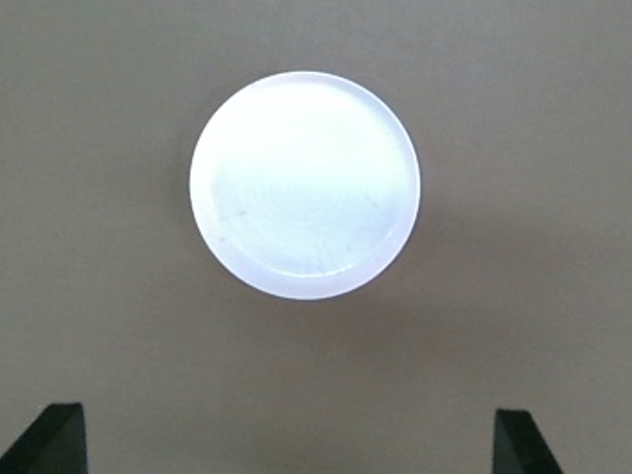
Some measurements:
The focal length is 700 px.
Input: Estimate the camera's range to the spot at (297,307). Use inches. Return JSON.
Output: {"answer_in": 23.7}
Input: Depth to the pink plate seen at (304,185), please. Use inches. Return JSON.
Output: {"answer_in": 22.6}
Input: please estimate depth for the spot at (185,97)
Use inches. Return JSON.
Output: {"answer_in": 22.4}
